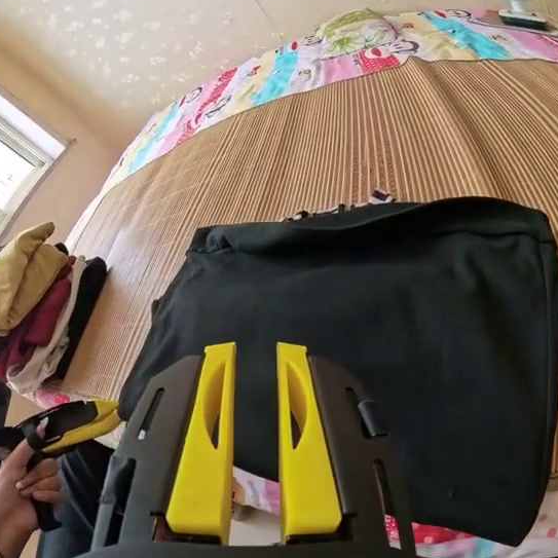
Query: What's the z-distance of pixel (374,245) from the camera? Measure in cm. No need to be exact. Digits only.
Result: 29
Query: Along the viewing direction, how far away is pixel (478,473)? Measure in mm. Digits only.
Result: 136
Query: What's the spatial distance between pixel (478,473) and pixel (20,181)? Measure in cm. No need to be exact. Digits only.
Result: 222
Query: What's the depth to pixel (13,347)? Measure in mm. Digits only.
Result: 414
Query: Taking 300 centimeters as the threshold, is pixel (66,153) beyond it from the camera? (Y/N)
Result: N
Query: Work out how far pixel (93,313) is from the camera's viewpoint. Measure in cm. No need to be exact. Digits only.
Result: 56
